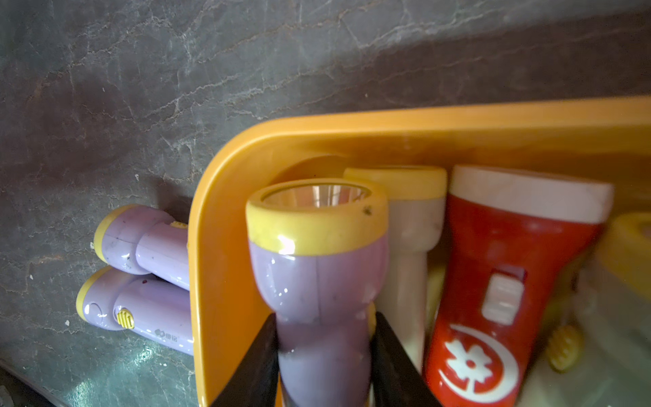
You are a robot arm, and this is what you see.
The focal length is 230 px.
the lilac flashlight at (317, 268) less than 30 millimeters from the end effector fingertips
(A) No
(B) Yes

A

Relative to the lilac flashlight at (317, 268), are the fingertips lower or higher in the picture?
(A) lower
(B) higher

A

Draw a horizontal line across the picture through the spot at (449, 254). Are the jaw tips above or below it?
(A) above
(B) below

B

